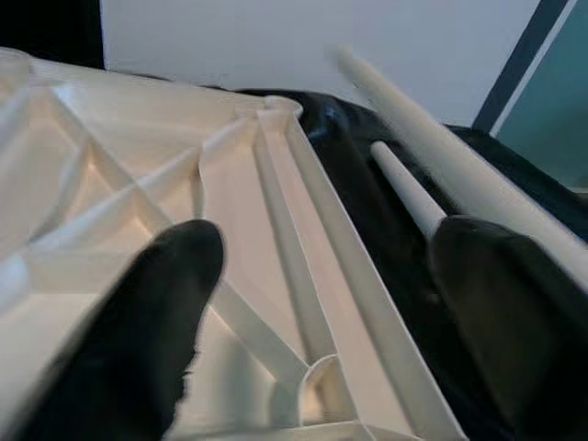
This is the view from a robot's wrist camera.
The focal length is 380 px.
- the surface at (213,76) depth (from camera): 57.1cm
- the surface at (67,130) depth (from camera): 29.4cm
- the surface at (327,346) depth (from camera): 18.5cm
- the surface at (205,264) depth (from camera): 8.7cm
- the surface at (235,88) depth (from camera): 58.9cm
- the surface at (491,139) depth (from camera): 81.3cm
